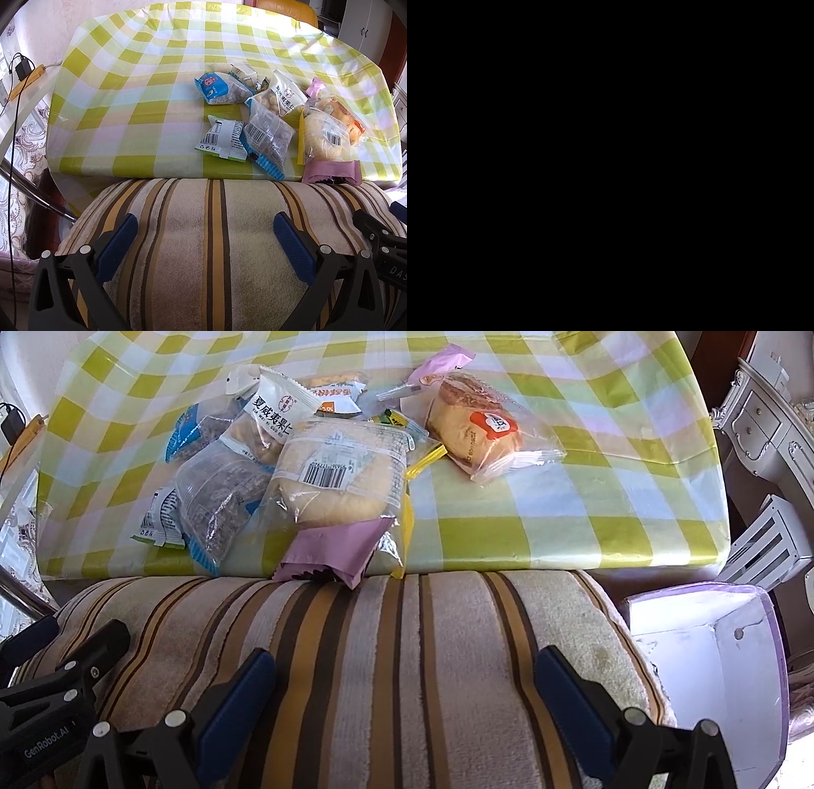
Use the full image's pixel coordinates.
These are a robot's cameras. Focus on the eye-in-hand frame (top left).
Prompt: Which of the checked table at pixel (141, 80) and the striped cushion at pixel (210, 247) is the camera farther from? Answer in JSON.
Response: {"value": "checked table"}

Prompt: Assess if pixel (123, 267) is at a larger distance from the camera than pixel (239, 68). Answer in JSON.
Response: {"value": false}

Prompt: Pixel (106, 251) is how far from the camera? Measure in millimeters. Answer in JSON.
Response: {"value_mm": 64}

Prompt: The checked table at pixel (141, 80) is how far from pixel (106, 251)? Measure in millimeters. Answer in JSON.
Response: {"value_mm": 330}

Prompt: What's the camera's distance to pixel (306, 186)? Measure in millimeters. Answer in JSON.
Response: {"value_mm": 142}

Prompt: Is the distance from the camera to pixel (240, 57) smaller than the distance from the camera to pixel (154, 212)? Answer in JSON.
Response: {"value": false}

